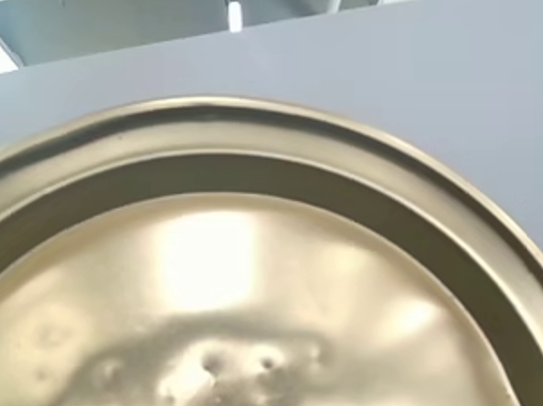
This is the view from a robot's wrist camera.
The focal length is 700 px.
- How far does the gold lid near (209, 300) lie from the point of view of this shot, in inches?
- Depth: 6.4 in.
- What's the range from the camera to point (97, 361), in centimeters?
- 15.7 cm.
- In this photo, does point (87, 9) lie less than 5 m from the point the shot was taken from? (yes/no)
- yes
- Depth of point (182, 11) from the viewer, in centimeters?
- Close to 299.4 cm.
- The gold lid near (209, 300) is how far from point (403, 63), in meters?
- Roughly 0.336 m in a straight line.
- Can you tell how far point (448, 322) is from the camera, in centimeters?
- Estimated at 16.2 cm.
